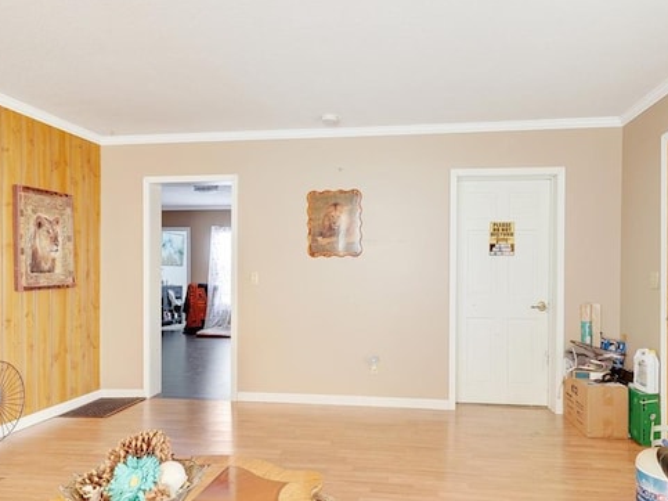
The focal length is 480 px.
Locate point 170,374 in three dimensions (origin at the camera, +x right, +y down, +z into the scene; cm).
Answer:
(-195, 149, 578)

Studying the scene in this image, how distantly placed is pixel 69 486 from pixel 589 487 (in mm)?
2636

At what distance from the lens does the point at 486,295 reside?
14.3 feet

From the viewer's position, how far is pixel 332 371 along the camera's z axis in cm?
443

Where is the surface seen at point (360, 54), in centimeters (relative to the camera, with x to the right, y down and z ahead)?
(16, -116, 289)

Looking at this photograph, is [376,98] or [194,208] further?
[194,208]

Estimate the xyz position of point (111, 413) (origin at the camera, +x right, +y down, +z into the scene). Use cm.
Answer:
(-191, 140, 418)

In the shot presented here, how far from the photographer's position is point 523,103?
367cm

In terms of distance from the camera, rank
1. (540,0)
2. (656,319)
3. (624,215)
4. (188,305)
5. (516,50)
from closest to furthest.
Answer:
1. (540,0)
2. (516,50)
3. (656,319)
4. (624,215)
5. (188,305)

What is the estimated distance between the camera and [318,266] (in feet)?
14.7

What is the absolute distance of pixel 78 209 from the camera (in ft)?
14.8

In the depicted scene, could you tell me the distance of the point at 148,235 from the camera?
4763 millimetres

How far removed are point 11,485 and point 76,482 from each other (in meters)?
1.89

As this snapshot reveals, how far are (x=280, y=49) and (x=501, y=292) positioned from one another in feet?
9.29

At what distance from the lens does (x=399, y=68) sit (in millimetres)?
3075

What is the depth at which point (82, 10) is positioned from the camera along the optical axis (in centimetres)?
247

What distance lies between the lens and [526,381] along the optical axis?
14.0 feet

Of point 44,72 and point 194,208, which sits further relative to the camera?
point 194,208

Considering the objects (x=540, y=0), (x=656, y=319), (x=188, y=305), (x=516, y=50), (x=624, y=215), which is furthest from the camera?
(x=188, y=305)

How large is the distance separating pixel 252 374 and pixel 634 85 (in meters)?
3.90

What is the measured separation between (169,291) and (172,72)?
24.6 feet

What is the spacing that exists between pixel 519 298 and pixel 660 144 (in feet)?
5.43
